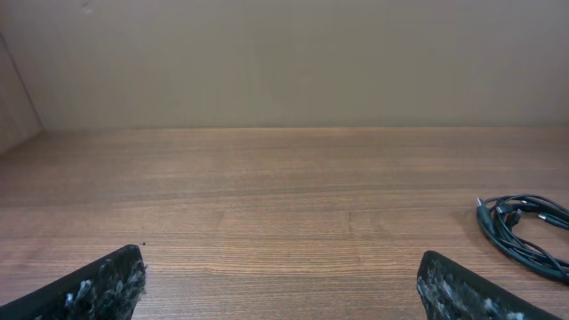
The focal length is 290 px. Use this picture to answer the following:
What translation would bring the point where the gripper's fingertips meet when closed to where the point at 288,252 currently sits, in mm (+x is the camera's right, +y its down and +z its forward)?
(5, 69, 225)

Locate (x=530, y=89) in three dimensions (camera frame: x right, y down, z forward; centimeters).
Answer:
(51.0, -14.9, 59.2)

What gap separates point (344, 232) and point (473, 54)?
0.470 metres

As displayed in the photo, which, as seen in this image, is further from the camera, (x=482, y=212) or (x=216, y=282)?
(x=482, y=212)

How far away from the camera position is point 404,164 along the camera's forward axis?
486 mm

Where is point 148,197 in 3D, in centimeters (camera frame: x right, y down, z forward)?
(-19.7, 5.3, 41.3)

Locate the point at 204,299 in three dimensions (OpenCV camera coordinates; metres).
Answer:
(-0.077, 0.131, 0.272)

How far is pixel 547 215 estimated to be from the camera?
35.6 centimetres

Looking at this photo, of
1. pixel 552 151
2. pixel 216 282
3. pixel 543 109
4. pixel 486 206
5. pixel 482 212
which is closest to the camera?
pixel 216 282

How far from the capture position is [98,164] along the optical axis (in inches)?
19.58

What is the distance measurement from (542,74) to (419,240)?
513 mm

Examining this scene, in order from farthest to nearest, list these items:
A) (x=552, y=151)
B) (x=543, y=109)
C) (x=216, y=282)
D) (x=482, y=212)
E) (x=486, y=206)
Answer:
(x=543, y=109)
(x=552, y=151)
(x=486, y=206)
(x=482, y=212)
(x=216, y=282)

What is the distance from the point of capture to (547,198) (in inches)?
14.39

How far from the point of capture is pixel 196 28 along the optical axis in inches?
21.33

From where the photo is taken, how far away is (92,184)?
0.443 meters

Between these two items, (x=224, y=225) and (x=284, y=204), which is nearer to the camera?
(x=224, y=225)

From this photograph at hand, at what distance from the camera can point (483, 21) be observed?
0.531 m

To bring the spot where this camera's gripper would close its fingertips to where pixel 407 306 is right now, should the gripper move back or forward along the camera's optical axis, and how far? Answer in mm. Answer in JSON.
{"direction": "forward", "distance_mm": 168}

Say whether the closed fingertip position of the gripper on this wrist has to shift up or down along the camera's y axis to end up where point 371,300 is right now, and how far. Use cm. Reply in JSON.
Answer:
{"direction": "down", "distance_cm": 9.7}

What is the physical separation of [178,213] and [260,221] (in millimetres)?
111

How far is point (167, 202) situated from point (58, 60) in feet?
1.390

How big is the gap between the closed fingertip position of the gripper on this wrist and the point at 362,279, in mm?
226

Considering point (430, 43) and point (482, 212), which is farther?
point (430, 43)

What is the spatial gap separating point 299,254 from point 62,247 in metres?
0.274

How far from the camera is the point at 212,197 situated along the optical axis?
0.411m

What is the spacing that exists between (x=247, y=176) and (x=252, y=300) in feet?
0.708

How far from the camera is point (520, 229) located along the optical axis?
0.346 meters
